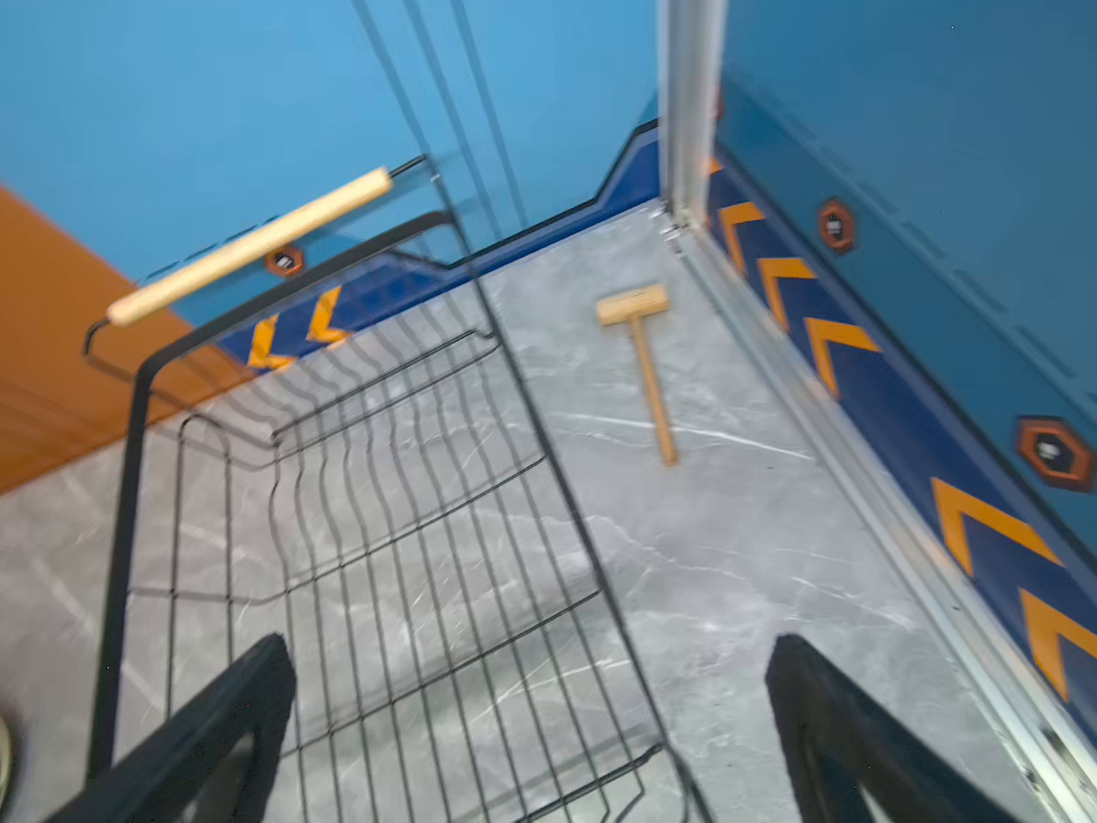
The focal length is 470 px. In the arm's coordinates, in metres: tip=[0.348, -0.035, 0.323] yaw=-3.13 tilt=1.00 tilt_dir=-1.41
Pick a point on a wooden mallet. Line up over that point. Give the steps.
Wooden mallet: at (629, 306)
Going straight down, the gripper lands at: (628, 671)
Error right in the picture ≈ 0.036 m
Error up in the picture ≈ 0.307 m
Picture right, in the arm's axes = (cos(yaw), sin(yaw)) = (cos(-3.13), sin(-3.13)) = (-1.000, -0.012)
Picture up, in the arm's axes = (-sin(yaw), cos(yaw)) = (0.012, -1.000)
Move = error right * picture right + error up * picture up = 0.036 * (-1.000, -0.012) + 0.307 * (0.012, -1.000) = (-0.032, -0.307) m
New position = tip + move = (0.348, -0.035) + (-0.032, -0.307) = (0.316, -0.342) m
Distance to move = sqrt((-0.032)^2 + (-0.307)^2) = 0.309 m
Lined up to begin with (within 0.02 m)? 0.309 >= 0.02, so no
